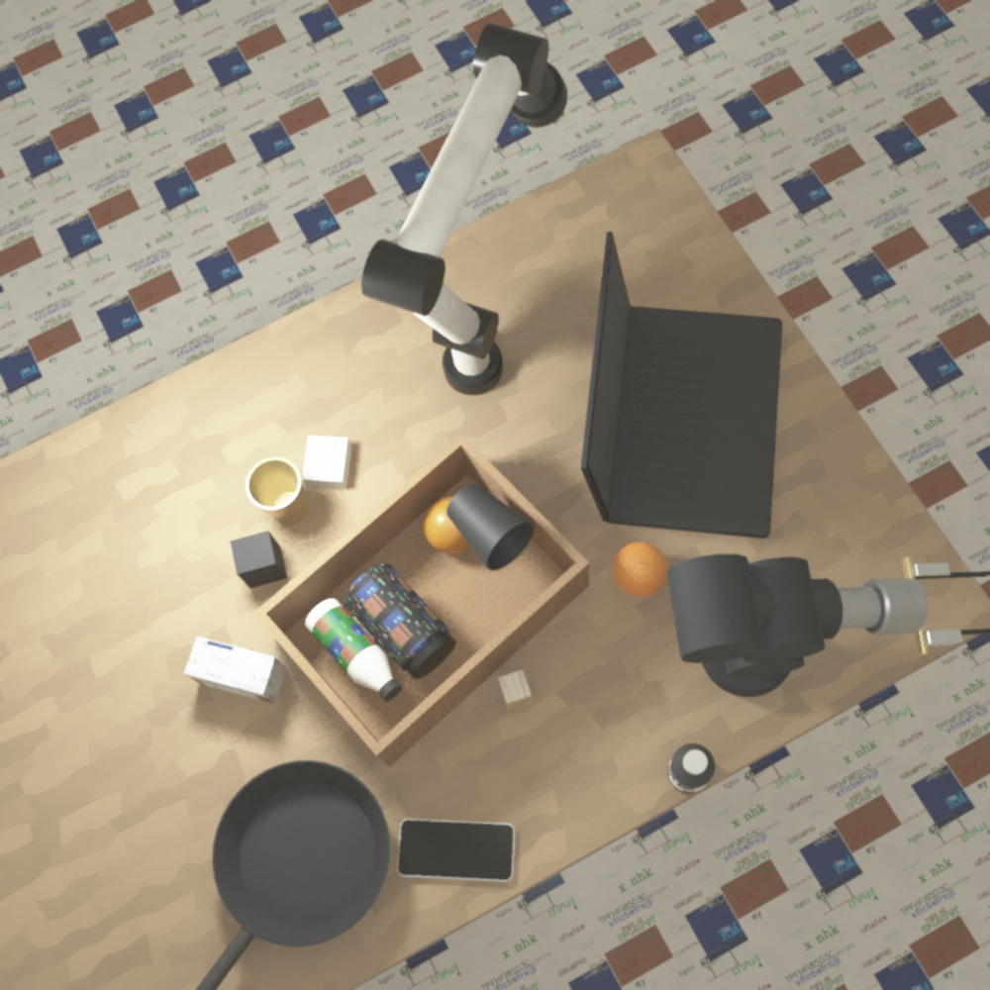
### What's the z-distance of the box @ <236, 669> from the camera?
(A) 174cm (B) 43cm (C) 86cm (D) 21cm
(A)

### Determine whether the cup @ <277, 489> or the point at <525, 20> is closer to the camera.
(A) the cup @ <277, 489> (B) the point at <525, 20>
(A)

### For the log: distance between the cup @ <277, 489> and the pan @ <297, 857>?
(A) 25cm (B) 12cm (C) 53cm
(C)

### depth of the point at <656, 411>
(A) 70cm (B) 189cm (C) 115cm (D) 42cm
(B)

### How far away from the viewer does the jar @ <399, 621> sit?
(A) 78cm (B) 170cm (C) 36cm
(B)

